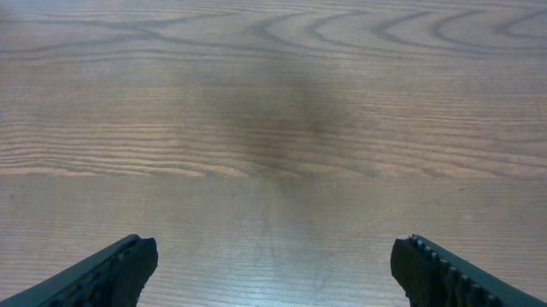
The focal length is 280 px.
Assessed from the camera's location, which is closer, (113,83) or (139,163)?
(139,163)

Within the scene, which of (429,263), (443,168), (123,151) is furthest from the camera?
(123,151)

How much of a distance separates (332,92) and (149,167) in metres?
0.292

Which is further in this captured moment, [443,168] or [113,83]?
[113,83]

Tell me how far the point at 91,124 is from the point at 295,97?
1.034 feet

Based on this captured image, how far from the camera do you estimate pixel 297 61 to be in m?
0.442

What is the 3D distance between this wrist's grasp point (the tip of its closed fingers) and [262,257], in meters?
0.277

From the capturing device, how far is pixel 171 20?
1.566 ft

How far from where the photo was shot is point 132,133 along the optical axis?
41.4cm

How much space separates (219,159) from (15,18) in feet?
1.537

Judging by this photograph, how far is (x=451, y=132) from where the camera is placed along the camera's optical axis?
0.396 metres

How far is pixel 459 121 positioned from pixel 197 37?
430 millimetres

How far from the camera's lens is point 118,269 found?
74 millimetres

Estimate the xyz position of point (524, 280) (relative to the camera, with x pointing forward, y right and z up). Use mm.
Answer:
(335, 302, -155)

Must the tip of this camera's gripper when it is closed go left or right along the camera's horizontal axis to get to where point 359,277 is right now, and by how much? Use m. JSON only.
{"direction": "right", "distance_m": 0.105}

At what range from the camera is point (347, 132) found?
15.82 inches

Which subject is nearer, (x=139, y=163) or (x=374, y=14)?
(x=139, y=163)

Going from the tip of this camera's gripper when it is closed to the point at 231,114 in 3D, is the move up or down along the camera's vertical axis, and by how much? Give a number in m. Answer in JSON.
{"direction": "up", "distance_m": 0.093}

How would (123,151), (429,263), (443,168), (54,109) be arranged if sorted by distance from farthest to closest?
(54,109) > (123,151) > (443,168) > (429,263)

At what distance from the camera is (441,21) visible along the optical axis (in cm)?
45.6

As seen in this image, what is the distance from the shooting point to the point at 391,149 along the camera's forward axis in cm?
39.2

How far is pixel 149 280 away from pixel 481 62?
1.886 feet

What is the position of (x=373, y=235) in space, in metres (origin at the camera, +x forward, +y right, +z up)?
(0.357, 0.126, -0.106)

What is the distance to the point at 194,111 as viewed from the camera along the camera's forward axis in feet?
1.384

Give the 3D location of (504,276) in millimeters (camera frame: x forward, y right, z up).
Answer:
(337, 281, -151)

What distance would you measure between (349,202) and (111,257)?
1.086 feet

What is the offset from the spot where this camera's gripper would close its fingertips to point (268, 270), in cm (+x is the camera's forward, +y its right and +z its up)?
(25.4, -0.8, -11.4)
